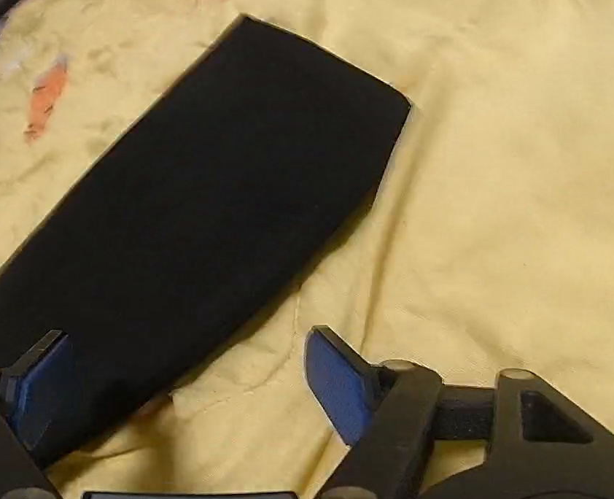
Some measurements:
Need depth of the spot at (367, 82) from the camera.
That's 17.8 cm.

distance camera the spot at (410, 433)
I'd say 7.6 cm.

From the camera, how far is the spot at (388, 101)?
Depth: 17.2 cm.

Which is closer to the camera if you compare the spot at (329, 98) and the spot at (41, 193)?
Going with the spot at (329, 98).

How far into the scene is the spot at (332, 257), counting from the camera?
16.1 cm, roughly.

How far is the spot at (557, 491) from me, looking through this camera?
Estimated at 6.0 cm.

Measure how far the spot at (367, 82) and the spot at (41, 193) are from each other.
About 18.4 cm apart.

